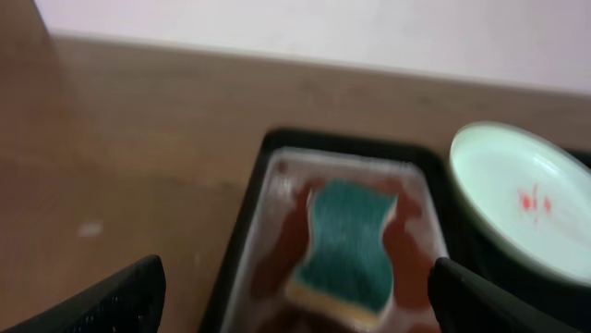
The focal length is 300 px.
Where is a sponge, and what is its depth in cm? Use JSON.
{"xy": [346, 242], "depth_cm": 24.0}
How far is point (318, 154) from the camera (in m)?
0.35
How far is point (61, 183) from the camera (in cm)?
30.2
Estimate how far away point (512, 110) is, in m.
0.50
